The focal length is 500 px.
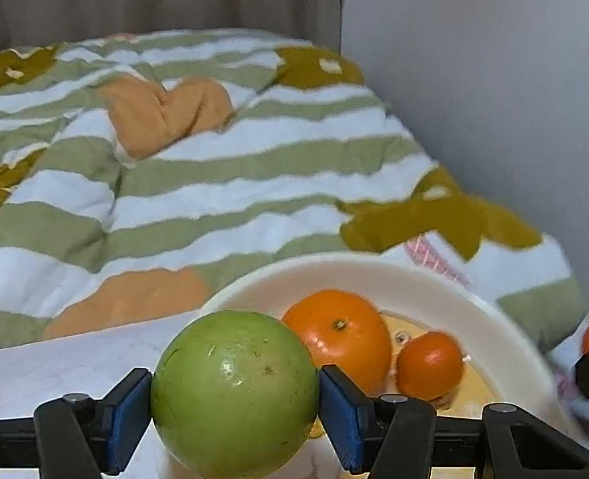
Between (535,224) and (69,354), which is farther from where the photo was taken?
(535,224)

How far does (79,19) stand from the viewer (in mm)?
1120

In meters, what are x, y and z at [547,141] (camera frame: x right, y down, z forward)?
(0.412, -0.161, 0.724)

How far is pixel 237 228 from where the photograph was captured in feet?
1.881

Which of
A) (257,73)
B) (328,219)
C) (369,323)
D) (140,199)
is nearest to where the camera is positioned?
(369,323)

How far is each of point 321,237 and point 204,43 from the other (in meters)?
0.719

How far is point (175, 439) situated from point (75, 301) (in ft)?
1.398

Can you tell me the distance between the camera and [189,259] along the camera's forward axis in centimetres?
53.2

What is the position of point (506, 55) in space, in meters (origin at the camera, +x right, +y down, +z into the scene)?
(0.370, -0.315, 0.761)

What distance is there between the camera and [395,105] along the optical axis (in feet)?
3.630

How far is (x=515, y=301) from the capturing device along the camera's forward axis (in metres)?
0.463

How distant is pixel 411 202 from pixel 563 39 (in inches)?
15.59

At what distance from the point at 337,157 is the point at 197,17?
76.9 cm

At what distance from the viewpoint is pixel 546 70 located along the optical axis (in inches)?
27.10

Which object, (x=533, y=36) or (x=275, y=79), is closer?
(x=533, y=36)

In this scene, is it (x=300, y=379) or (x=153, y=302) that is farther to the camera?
(x=153, y=302)

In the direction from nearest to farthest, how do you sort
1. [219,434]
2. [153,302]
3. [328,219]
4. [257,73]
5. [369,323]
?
[219,434] → [369,323] → [153,302] → [328,219] → [257,73]

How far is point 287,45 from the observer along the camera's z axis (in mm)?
1055

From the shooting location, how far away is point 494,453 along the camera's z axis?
8.2 cm

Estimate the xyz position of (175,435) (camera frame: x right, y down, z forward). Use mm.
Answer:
(-31, 52, 123)

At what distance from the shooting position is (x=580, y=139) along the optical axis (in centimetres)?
66.0

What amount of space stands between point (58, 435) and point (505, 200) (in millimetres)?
879

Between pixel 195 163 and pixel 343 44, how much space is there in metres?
0.731
